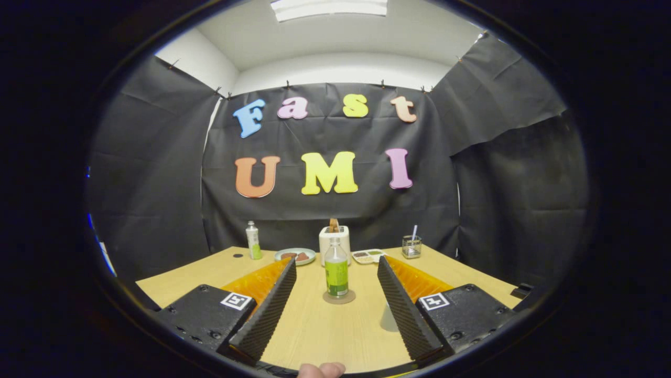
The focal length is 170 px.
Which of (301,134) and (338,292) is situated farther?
(301,134)

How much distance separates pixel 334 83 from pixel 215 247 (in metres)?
1.600

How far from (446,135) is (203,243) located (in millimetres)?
1892

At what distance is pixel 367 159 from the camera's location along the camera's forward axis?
3.376 ft

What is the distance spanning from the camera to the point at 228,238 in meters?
0.869

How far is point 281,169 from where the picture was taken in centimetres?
98.9

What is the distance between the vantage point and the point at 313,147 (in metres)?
1.026

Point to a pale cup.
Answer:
(388, 319)

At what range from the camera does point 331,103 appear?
104.5cm

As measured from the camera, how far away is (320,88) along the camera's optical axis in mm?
1047

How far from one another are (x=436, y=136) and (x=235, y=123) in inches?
58.83

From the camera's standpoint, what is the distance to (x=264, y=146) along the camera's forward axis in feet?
3.266

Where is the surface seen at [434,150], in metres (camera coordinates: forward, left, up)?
(1.034, -0.669, 0.339)

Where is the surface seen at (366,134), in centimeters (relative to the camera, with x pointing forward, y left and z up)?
(105.3, -17.2, 44.0)

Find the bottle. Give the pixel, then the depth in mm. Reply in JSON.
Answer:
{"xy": [337, 273], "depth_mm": 381}

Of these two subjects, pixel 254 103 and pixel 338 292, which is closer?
pixel 338 292

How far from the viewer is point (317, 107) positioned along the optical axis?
40.87 inches

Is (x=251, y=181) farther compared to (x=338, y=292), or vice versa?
(x=251, y=181)

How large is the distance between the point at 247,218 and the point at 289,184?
1.176ft

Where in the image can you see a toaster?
[326, 241]
